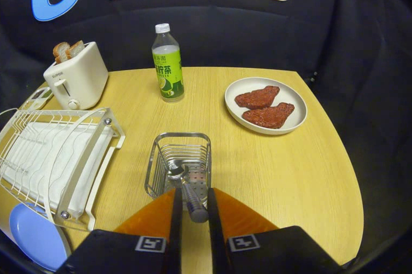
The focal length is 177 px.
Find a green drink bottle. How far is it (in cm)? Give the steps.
Pixel: (168, 66)
Edge pixels: (153, 65), (180, 60)
Apparent size = sqrt((180 - 153)^2 + (65 - 60)^2) = 27 px
True size ≈ 5.8 cm
Distance = focal length * true size / apparent size = 177 * 5.8 / 27 = 38.0 cm
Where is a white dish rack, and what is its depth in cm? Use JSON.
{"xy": [51, 158], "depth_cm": 29.2}
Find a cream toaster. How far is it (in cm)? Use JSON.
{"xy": [77, 77], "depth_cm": 35.1}
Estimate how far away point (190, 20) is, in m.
0.51
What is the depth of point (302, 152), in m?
0.30
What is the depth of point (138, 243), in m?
0.06
